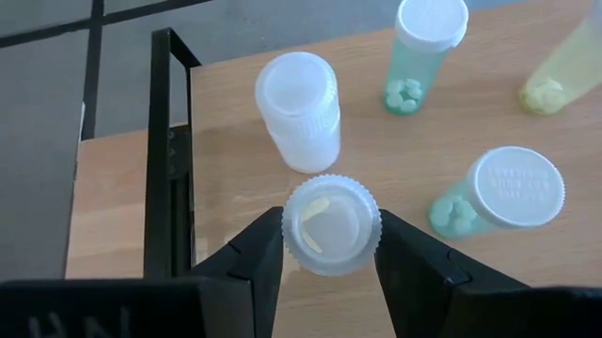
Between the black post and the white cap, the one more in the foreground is the white cap.
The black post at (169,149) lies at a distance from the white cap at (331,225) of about 93 mm.
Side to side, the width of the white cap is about 30 mm.
